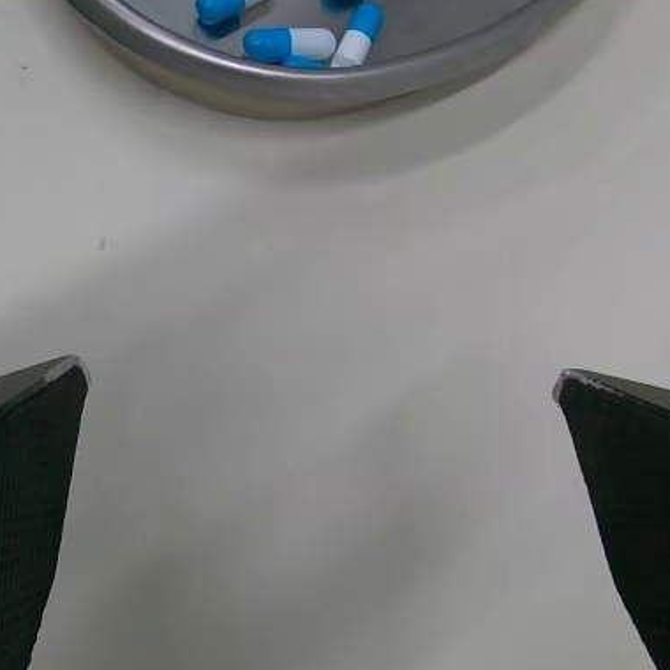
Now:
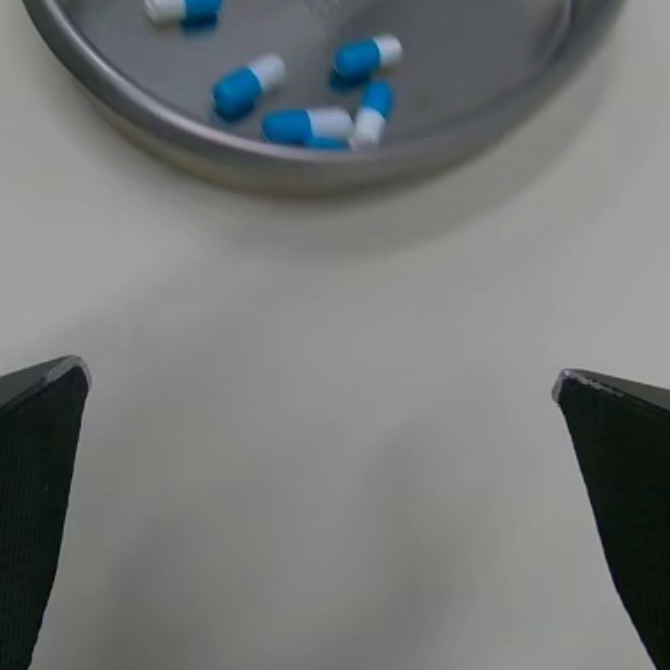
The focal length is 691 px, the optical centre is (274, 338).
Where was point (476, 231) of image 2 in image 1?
[457, 161]
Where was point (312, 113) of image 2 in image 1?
[296, 33]
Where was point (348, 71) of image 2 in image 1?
out of view
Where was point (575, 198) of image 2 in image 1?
[566, 131]
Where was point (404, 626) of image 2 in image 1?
[338, 539]
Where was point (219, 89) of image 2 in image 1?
[202, 0]
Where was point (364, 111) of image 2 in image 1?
[349, 34]
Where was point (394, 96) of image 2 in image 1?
[384, 16]
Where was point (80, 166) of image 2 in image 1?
[58, 79]
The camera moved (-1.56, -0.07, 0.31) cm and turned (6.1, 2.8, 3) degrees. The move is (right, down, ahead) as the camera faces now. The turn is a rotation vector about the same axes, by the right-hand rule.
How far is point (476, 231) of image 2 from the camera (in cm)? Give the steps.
Match in image 1: (457, 161)
Lens distortion: small
Without the rotation = (457, 161) rotated by (-6.1, -2.8, -3) degrees = (410, 231)
Disparity in x = 410 − 476 = -66 px
Pixels from centre = 410 − 274 = 136 px
Depth = (focal length × move right − pixels from centre × move ahead) ÷ disparity = (691 × (-1.56) − 136 × 0.31) ÷ (-66) = (-1077.96 − 42.16) ÷ (-66) = -1120.12 ÷ (-66) = 17.0 cm
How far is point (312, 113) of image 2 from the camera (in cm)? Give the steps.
Match in image 1: (296, 33)
Lens distortion: small
Without the rotation = (296, 33) rotated by (-6.1, -2.8, -3) degrees = (249, 117)
Disparity in x = 249 − 312 = -63 px
Pixels from centre = 249 − 274 = -25 px
Depth = (focal length × move right − pixels from centre × move ahead) ÷ disparity = (691 × (-1.56) − (-25) × 0.31) ÷ (-63) = (-1077.96 − (-7.75)) ÷ (-63) = -1070.21 ÷ (-63) = 17.0 cm
